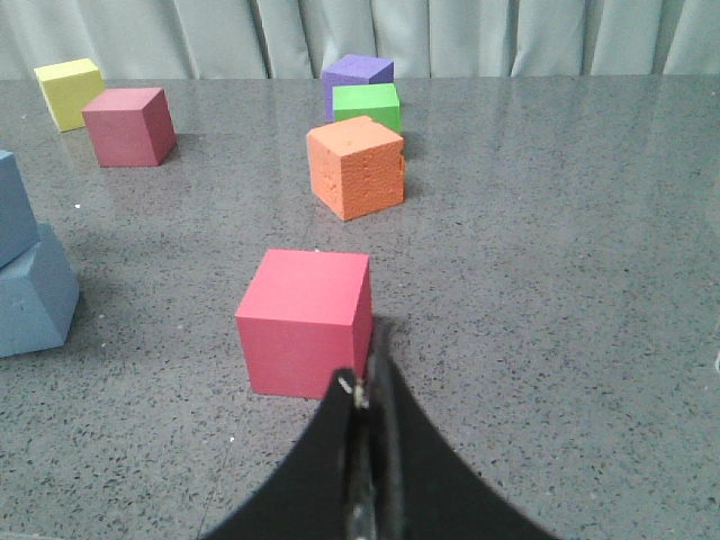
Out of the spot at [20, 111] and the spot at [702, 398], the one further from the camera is the spot at [20, 111].
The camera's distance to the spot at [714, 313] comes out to 354 mm.
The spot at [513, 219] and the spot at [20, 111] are 621 mm apart.
